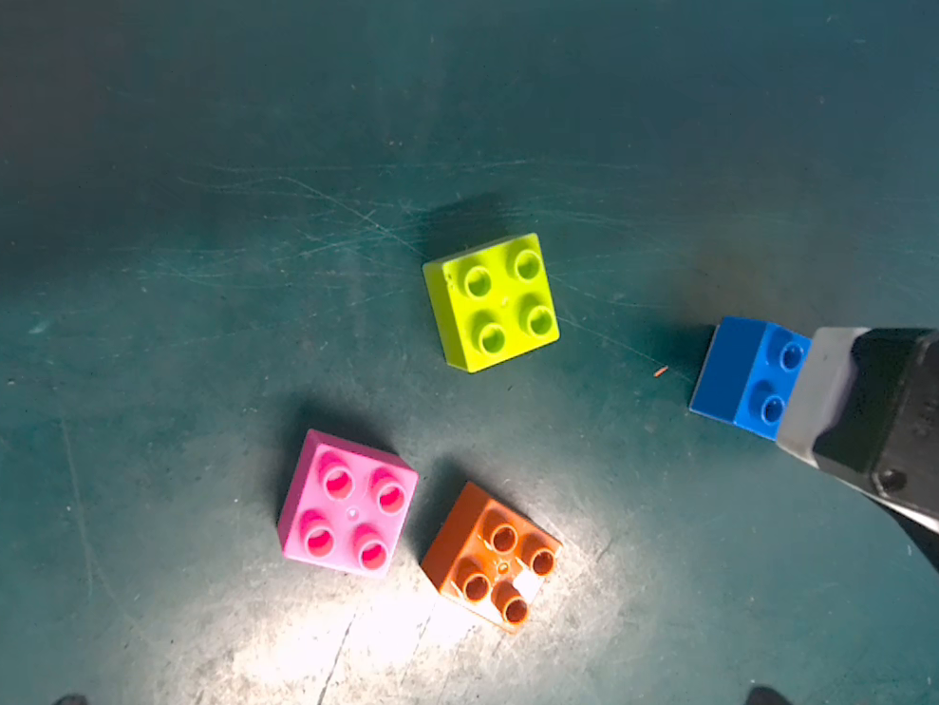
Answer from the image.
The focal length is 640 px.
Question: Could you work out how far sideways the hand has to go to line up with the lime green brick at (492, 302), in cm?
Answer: 2.1 right

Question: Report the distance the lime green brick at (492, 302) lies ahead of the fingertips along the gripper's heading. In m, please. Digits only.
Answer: 0.105

